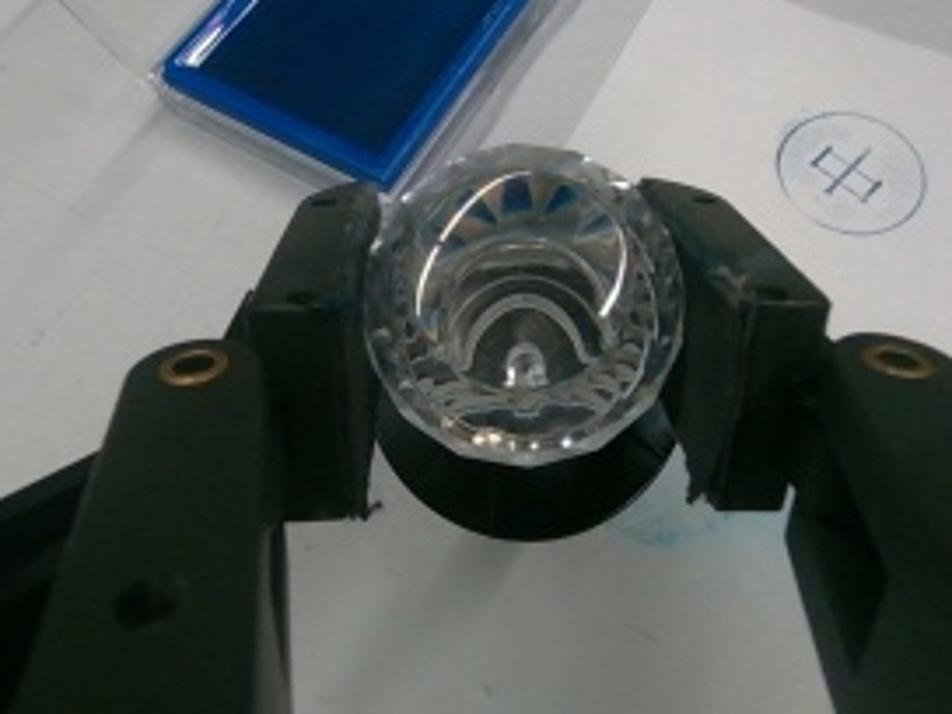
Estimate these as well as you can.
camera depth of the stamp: 0.209 m
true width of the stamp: 0.040 m
